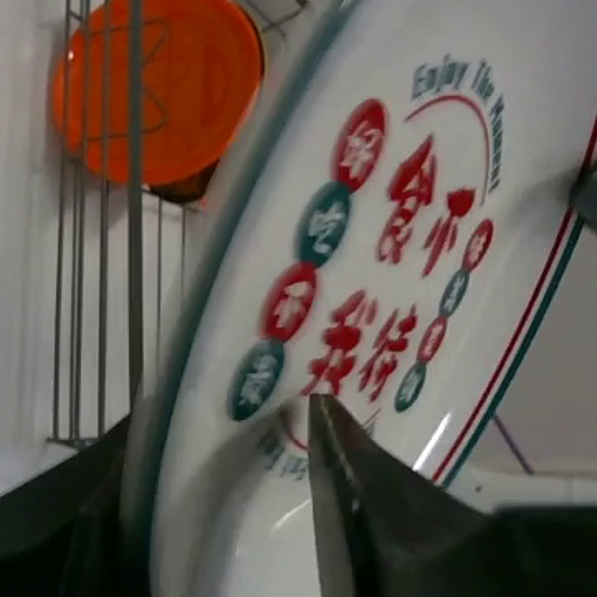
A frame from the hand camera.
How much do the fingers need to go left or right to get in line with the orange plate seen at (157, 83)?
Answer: left: 0.065 m
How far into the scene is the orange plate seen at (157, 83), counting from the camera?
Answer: 0.432 m
